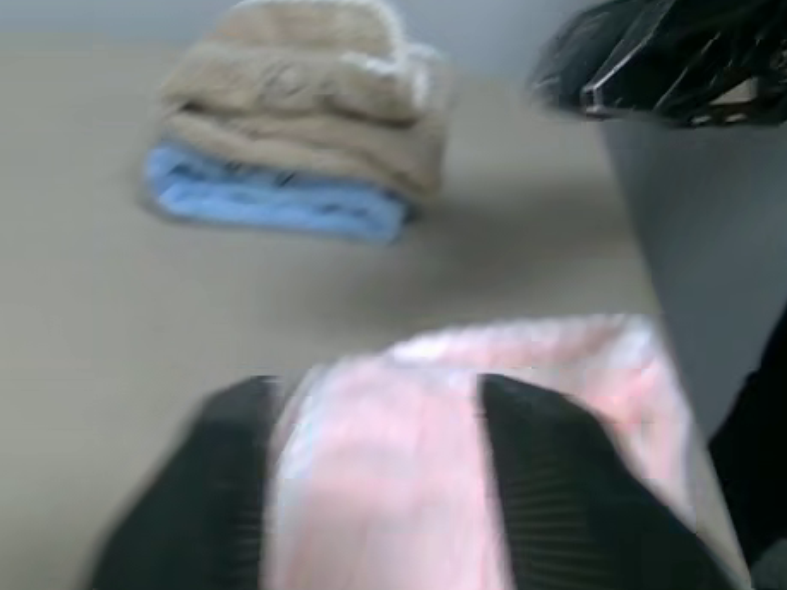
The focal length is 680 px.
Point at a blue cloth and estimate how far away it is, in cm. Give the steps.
Location: (270, 196)
Endpoints: (147, 173), (401, 228)
Size in the image = sqrt((401 - 147)^2 + (228 - 173)^2) = 260 px
Physical size: about 15.0 cm
Distance from the camera = focal length * physical size / size in the image = 680 * 15.0 / 260 = 39.2 cm
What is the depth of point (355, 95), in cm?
35.6
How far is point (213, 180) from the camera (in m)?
0.39
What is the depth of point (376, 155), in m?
0.36
